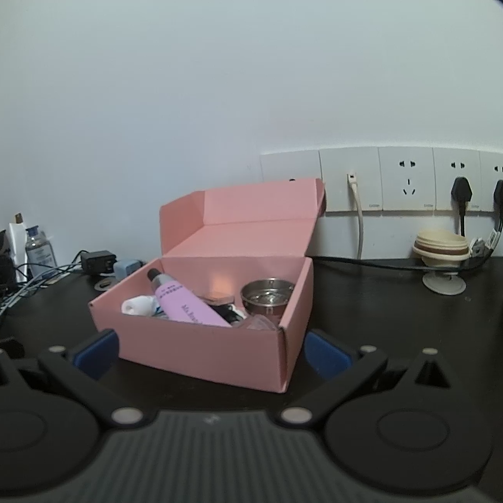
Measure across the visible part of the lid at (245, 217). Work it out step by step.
Physical span ≈ 20.0 cm
Edge pixels: (159, 218), (317, 217)
Apparent span = √((317 − 159)² + (218 − 217)²) = 158 px
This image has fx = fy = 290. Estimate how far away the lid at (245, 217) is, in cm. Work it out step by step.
Depth = focal length × physical span ÷ apparent span = 290 × 20.0 ÷ 158 = 36.7 cm
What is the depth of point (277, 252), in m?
0.282
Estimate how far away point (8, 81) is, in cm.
55.4
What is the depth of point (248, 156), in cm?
40.7
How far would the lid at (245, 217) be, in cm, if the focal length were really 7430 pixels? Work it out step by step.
Depth = focal length × physical span ÷ apparent span = 7430 × 20.0 ÷ 158 = 940.5 cm
